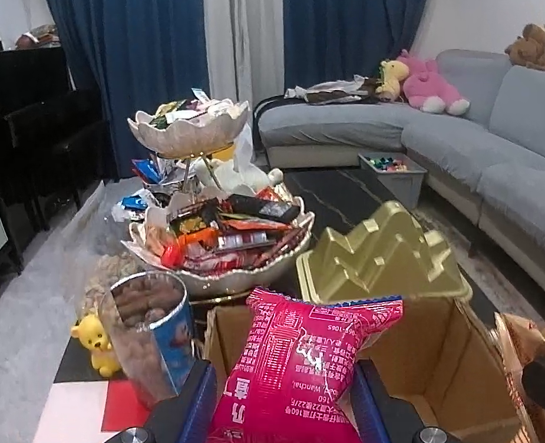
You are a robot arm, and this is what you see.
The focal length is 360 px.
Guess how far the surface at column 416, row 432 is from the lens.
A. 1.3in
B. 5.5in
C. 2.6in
C
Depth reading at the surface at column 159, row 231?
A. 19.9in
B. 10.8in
A
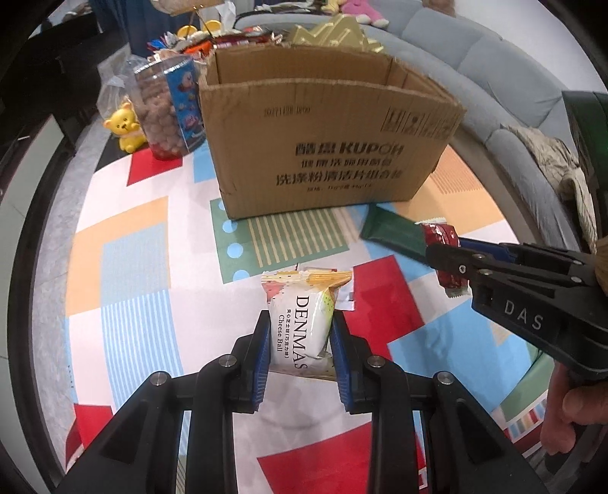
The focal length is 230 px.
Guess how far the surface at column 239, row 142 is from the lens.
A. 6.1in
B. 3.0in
A
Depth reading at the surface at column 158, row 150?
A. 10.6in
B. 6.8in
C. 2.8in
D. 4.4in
A
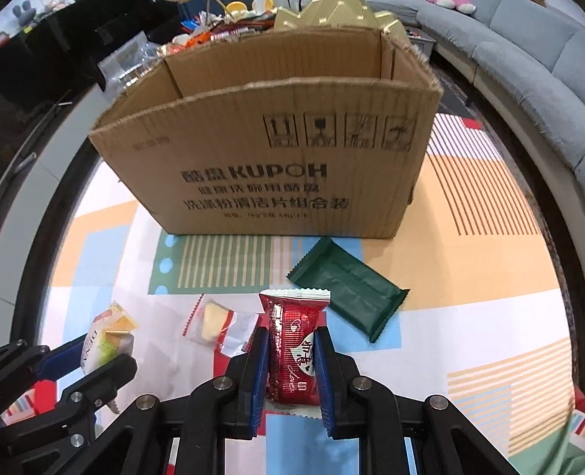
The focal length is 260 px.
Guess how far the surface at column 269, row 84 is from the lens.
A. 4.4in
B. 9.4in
A
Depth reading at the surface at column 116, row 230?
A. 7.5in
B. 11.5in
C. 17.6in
B
